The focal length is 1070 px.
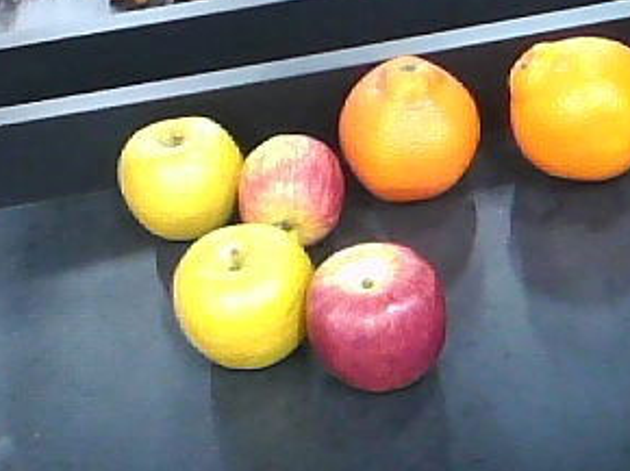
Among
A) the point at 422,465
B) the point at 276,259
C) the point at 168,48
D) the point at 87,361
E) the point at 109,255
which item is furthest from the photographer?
the point at 168,48

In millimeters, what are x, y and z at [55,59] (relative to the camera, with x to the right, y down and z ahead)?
(-194, -132, 820)

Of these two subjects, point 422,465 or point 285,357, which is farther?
point 285,357

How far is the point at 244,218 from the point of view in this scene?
2.214 feet

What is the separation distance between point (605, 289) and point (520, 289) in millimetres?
49

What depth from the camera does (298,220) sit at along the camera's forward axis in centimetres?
66.0

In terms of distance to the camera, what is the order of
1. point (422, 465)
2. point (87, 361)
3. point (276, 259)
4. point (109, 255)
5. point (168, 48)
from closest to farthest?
point (422, 465) → point (276, 259) → point (87, 361) → point (109, 255) → point (168, 48)

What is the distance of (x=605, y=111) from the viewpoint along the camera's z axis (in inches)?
25.26

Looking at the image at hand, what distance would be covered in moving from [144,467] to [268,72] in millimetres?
285

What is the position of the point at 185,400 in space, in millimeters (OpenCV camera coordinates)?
(-72, 93, 611)

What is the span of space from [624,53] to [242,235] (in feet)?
0.867

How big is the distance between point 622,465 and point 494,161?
0.863 feet

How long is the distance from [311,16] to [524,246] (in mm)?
264

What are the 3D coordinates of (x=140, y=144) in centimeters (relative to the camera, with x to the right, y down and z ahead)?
(-11.1, -5.8, 69.1)

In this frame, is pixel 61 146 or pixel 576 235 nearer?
pixel 576 235

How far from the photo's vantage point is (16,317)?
0.688 metres

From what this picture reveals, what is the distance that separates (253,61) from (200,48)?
0.041 metres

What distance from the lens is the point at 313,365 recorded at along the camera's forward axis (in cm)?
61.4

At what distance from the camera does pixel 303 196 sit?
657 mm

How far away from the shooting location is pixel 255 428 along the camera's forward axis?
586mm

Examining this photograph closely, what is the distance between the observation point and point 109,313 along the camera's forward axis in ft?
2.225

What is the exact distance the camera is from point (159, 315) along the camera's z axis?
0.669m

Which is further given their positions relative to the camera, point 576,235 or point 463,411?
point 576,235
